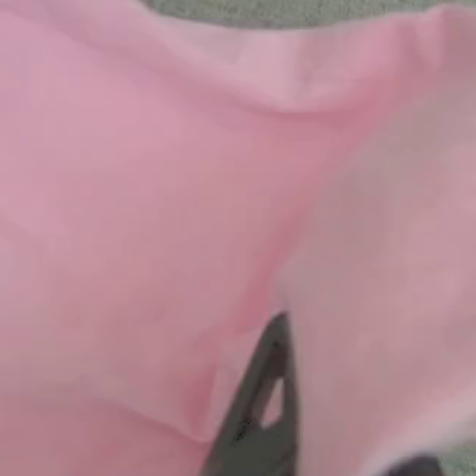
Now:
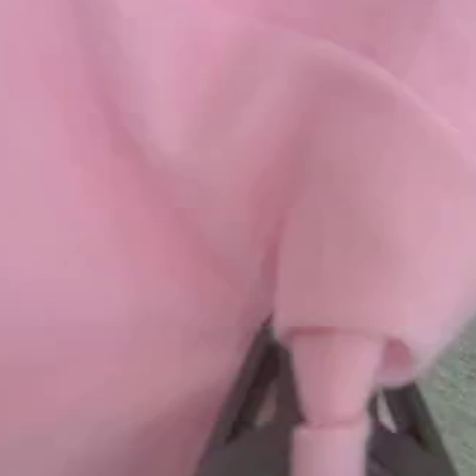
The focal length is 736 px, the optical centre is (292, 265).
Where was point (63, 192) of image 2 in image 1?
out of view
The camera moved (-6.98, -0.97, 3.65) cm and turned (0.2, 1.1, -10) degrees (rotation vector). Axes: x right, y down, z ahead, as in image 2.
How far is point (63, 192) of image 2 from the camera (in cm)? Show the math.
In image 1: out of view, so can't triangulate
Estimated depth ~ 11.7 cm
